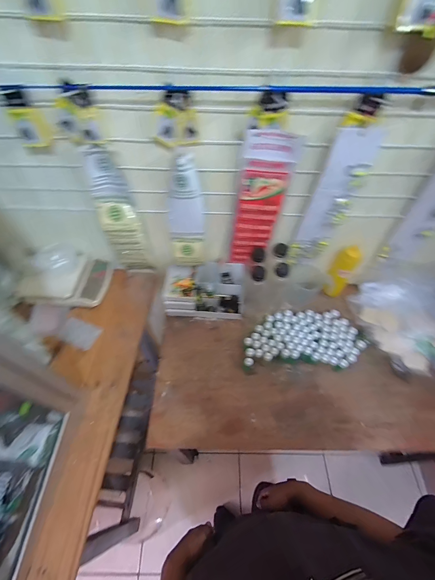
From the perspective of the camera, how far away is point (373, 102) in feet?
1.534

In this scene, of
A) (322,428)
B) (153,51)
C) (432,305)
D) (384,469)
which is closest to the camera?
(153,51)

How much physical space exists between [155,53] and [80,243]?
23.72 inches

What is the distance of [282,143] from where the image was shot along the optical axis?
20.58 inches

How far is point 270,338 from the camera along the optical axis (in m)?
0.749

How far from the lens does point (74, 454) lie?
538 mm

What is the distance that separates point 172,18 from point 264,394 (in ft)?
2.507

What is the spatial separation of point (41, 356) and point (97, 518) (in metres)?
0.716

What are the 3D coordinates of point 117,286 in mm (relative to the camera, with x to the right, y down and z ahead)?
(-292, -10, 780)

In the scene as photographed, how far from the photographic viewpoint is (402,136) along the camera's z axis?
54.4 cm

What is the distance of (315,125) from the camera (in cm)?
52.4

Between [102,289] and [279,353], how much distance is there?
0.525 metres

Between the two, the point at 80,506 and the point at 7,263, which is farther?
the point at 7,263

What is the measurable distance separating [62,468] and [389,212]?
0.915 metres

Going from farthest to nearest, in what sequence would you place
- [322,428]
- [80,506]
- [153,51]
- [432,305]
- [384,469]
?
1. [384,469]
2. [432,305]
3. [322,428]
4. [80,506]
5. [153,51]

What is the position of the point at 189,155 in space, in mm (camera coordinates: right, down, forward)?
(-56, -272, 543)

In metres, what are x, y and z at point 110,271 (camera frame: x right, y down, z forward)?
(-0.319, -0.055, 0.805)

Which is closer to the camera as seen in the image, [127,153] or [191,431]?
[127,153]

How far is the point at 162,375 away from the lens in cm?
72.2

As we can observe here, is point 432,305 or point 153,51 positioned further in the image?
point 432,305

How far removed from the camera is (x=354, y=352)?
2.358 ft

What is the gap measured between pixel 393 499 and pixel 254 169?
1.413 m

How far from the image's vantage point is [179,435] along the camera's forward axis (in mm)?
646
